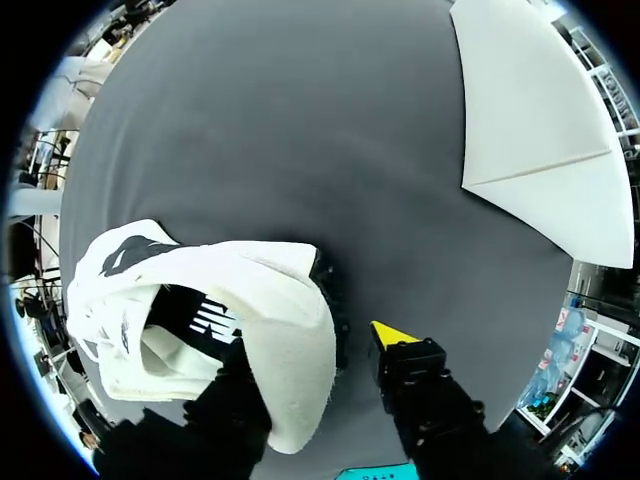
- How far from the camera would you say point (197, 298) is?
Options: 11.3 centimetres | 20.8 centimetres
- 11.3 centimetres
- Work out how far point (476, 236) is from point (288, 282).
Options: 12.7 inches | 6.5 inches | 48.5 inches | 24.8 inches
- 6.5 inches
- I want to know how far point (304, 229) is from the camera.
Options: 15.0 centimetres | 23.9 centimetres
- 15.0 centimetres
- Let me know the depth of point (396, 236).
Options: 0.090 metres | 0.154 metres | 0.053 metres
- 0.154 metres
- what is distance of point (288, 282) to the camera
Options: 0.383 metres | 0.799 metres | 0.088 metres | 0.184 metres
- 0.088 metres
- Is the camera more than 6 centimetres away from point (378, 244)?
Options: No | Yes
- Yes
